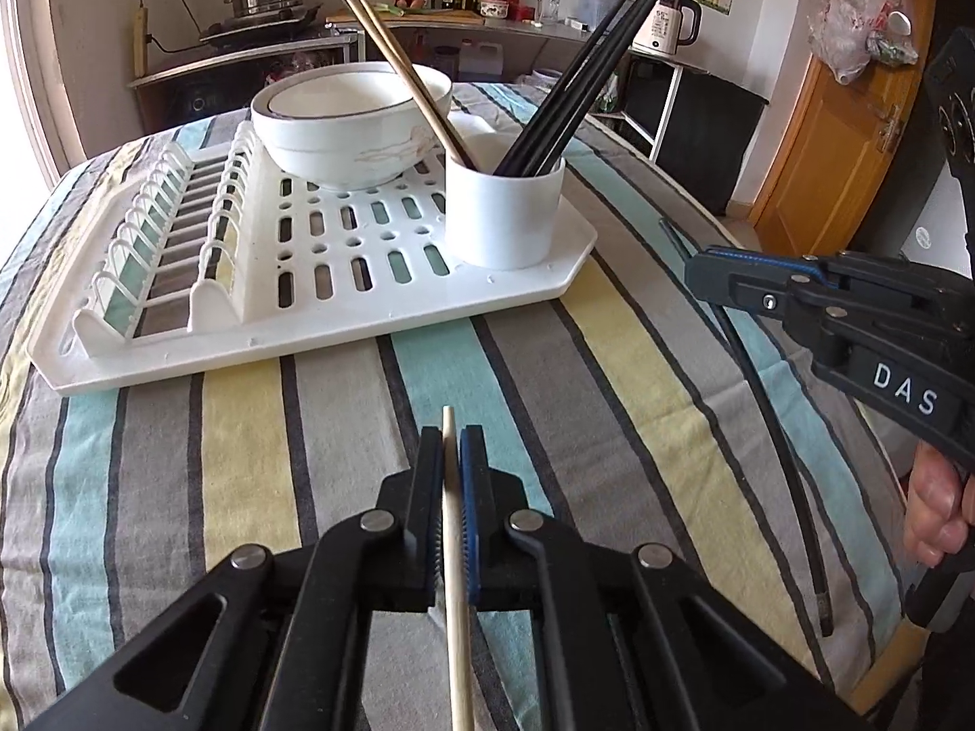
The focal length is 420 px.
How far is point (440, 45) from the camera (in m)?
1.24
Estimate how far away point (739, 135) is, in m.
1.40
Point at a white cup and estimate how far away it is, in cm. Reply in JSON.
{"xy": [497, 220], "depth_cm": 21.4}
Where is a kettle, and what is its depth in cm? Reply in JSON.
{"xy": [659, 34], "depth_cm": 91.3}
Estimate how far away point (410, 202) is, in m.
0.29
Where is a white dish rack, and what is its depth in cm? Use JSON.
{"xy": [294, 270], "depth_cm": 23.7}
